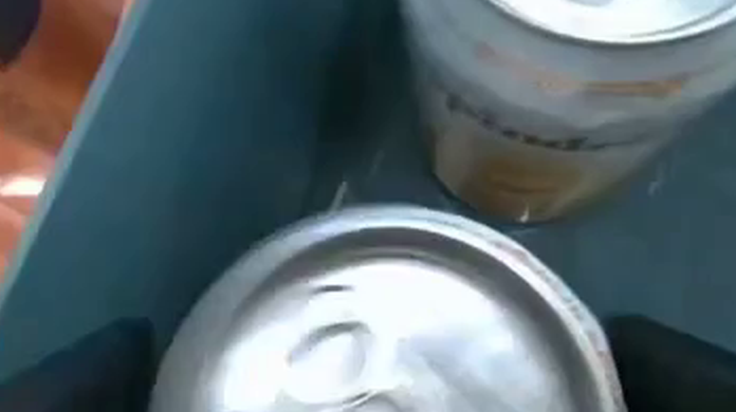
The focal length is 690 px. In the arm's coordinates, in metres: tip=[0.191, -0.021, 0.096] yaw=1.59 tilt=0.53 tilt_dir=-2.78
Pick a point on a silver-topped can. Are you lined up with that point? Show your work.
Silver-topped can: at (383, 402)
Spot straight below the gripper: (388, 341)
Offset right in the image ≈ 0.002 m
Offset up in the image ≈ -0.007 m
Image right, in the arm's axes = (cos(yaw), sin(yaw)) = (cos(1.59), sin(1.59)) = (-0.019, 1.000)
Image up, in the arm's axes = (-sin(yaw), cos(yaw)) = (-1.000, -0.019)
Move = offset right × image right + offset up × image up = 0.002 × (-0.019, 1.000) + (-0.007) × (-1.000, -0.019) = (0.007, 0.002) m
Target = tip + move = (0.191, -0.021) + (0.007, 0.002) = (0.198, -0.019) m
Length of the move = √(0.007² + 0.002²) = 0.007 m
Lined up (within 0.02 m)? 0.007 < 0.02, so yes
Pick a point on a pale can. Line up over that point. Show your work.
Pale can: at (610, 45)
Spot straight below the gripper: (388, 341)
Offset right in the image ≈ 0.034 m
Offset up in the image ≈ 0.041 m
Image right, in the arm's axes = (cos(yaw), sin(yaw)) = (cos(1.59), sin(1.59)) = (-0.019, 1.000)
Image up, in the arm's axes = (-sin(yaw), cos(yaw)) = (-1.000, -0.019)
Move = offset right × image right + offset up × image up = 0.034 × (-0.019, 1.000) + 0.041 × (-1.000, -0.019) = (-0.042, 0.033) m
Target = tip + move = (0.191, -0.021) + (-0.042, 0.033) = (0.149, 0.012) m
Length of the move = √((-0.042)² + 0.033²) = 0.053 m
Already lined up (within 0.02 m)? 0.053 ≥ 0.02, so no
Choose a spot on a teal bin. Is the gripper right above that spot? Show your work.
Teal bin: at (269, 79)
Spot straight below the gripper: (388, 341)
Offset right in the image ≈ -0.029 m
Offset up in the image ≈ 0.057 m
Image right, in the arm's axes = (cos(yaw), sin(yaw)) = (cos(1.59), sin(1.59)) = (-0.019, 1.000)
Image up, in the arm's axes = (-sin(yaw), cos(yaw)) = (-1.000, -0.019)
Move = offset right × image right + offset up × image up = -0.029 × (-0.019, 1.000) + 0.057 × (-1.000, -0.019) = (-0.056, -0.030) m
Target = tip + move = (0.191, -0.021) + (-0.056, -0.030) = (0.135, -0.051) m
Length of the move = √((-0.056)² + (-0.030)²) = 0.064 m
Lined up (within 0.02 m)? 0.064 ≥ 0.02, so no
